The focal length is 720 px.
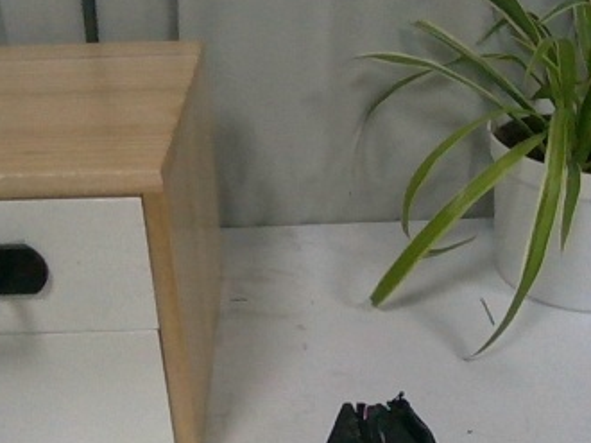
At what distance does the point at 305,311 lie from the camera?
59.3 cm

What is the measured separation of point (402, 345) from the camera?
1.801 ft

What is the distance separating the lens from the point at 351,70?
63.5cm

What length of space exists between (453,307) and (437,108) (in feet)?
0.60

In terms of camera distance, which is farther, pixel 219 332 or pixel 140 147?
pixel 219 332

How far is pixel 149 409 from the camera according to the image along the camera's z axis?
1.312 ft

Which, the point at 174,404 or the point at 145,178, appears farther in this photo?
the point at 174,404

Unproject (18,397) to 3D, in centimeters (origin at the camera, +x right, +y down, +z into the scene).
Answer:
(-15.6, 9.9, 39.2)

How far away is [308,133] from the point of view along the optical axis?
667 mm

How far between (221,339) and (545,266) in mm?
265

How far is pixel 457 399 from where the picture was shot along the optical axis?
1.622 feet

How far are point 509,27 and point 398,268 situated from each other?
0.786 ft

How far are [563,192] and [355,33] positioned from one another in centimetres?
22.5

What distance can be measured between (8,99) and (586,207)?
405 mm

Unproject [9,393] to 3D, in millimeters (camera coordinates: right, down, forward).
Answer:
(-160, 96, 390)

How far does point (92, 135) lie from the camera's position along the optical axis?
0.38m

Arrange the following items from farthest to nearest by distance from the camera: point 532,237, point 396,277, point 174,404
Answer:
1. point 396,277
2. point 532,237
3. point 174,404

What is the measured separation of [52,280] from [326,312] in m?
0.28

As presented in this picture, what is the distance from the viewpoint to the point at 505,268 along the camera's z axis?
2.016 feet

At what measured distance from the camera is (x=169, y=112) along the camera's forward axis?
0.41 meters

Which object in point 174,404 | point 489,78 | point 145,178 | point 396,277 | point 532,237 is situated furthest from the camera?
point 489,78

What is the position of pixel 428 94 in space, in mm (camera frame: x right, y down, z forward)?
(119, -113, 646)

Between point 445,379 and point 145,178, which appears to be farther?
point 445,379
